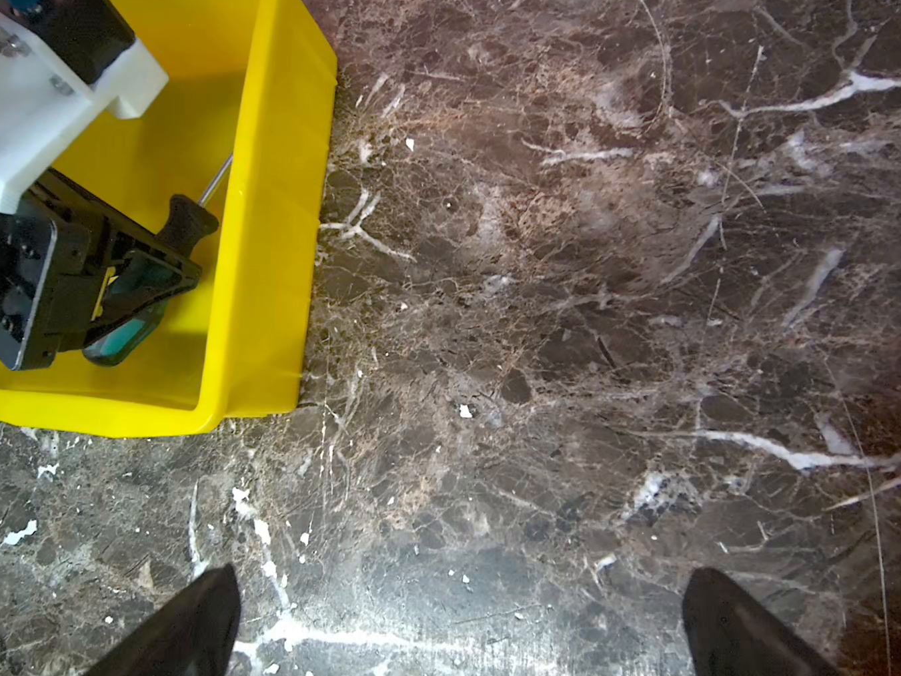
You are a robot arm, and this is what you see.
To face the screwdriver head-on, the hand should translate 0.148 m to the left and 0.024 m up.
The axial distance from the jaws to the screwdriver is 0.191 m.
